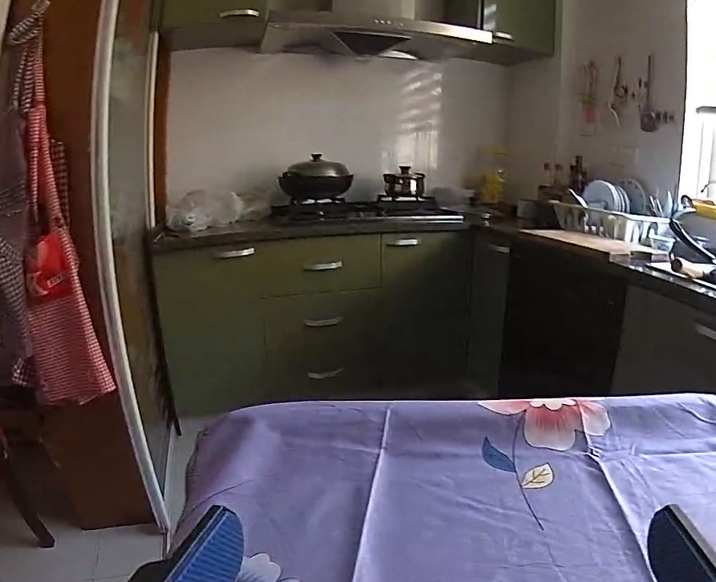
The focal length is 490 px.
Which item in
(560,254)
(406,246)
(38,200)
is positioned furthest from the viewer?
(406,246)

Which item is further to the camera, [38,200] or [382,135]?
[382,135]

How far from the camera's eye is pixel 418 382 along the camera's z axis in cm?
207.2

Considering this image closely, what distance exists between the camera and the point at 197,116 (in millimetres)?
2069

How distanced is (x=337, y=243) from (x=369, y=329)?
14.53 inches

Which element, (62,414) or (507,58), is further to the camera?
(507,58)

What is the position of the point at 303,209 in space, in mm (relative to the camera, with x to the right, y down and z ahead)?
(-232, -342, 2048)

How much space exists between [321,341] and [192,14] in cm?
141.9

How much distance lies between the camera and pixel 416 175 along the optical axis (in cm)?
213.3

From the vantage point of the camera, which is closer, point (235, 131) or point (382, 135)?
point (235, 131)

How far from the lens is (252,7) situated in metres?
1.690

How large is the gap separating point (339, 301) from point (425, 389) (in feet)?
1.822

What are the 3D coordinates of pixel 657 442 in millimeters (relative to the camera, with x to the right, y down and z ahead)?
(350, 170, 482)

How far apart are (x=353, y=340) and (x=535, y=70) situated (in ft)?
5.211

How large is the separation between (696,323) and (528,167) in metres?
1.487

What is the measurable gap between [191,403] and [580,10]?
244.9cm

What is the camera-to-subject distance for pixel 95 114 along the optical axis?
1028 millimetres

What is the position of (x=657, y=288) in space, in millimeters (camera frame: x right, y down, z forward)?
(724, -28, 1049)

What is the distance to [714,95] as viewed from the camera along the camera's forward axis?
4.506 ft

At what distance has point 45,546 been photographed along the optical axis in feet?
3.954

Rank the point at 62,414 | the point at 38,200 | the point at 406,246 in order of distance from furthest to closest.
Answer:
the point at 406,246
the point at 62,414
the point at 38,200

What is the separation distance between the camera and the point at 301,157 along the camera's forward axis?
2223 millimetres

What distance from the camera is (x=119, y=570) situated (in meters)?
1.141
